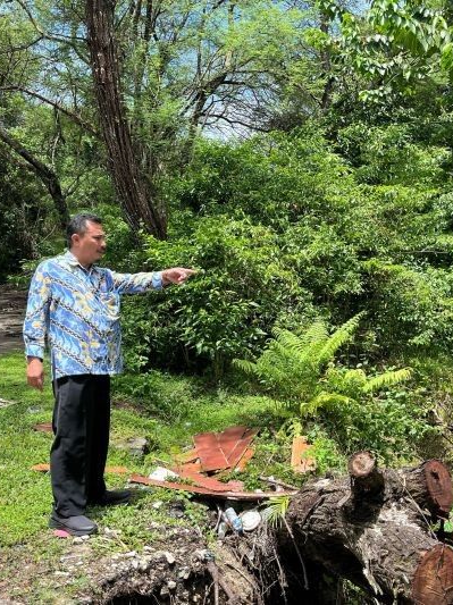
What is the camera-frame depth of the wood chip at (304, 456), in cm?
502.0
